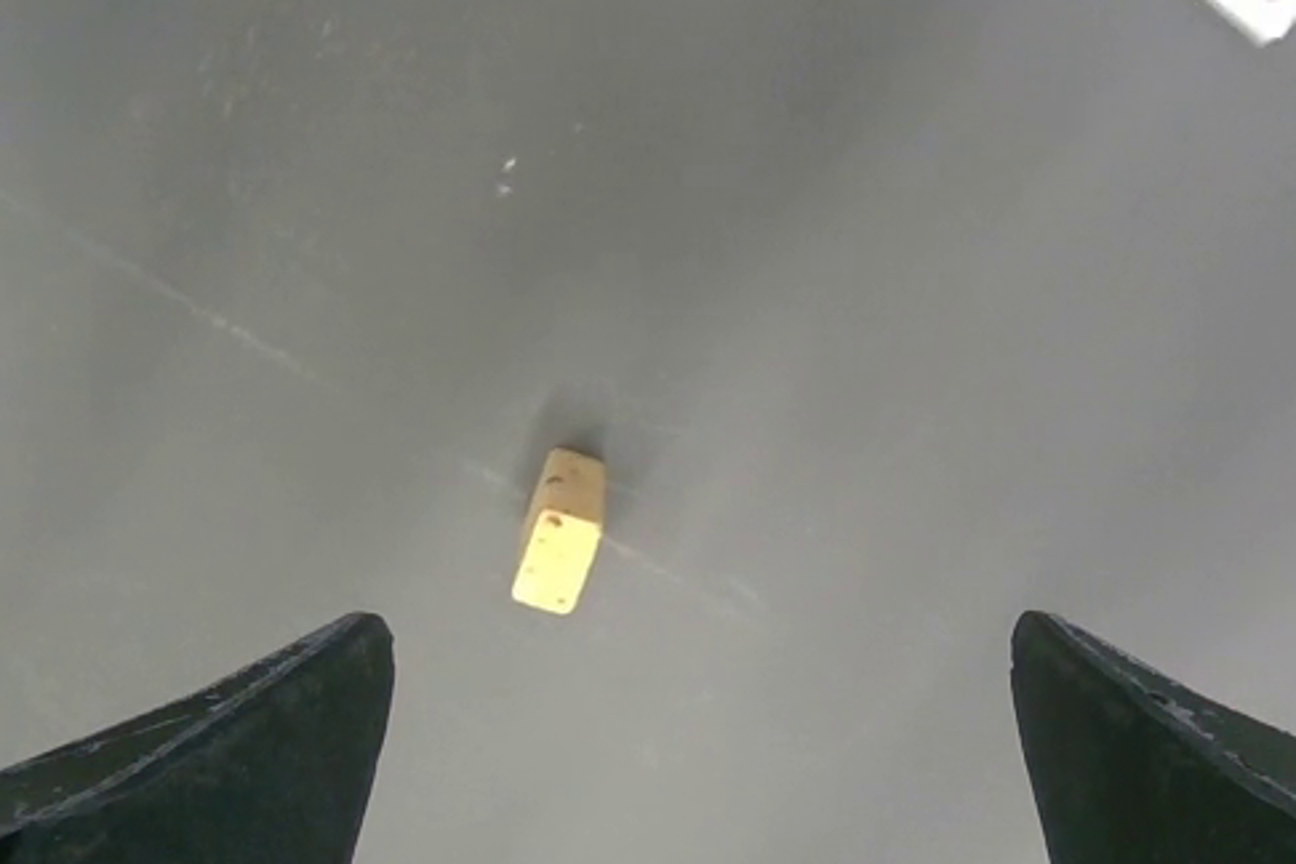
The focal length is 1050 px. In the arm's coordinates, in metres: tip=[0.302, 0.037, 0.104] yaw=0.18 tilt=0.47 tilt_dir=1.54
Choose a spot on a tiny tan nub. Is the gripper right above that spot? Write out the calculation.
Tiny tan nub: at (569, 510)
Where the gripper would land: (660, 419)
Gap right in the picture ≈ -0.020 m
Gap up in the picture ≈ -0.009 m
Picture right, in the arm's axes = (cos(yaw), sin(yaw)) = (cos(0.18), sin(0.18)) = (0.984, 0.179)
Picture up, in the arm's axes = (-sin(yaw), cos(yaw)) = (-0.179, 0.984)
Move = gap right × picture right + gap up × picture up = -0.020 × (0.984, 0.179) + (-0.009) × (-0.179, 0.984) = (-0.018, -0.012) m
Goal = tip + move = (0.302, 0.037) + (-0.018, -0.012) = (0.284, 0.025) m
Length of the move = √((-0.018)² + (-0.012)²) = 0.022 m
Lined up (within 0.02 m)? 0.022 ≥ 0.02, so no
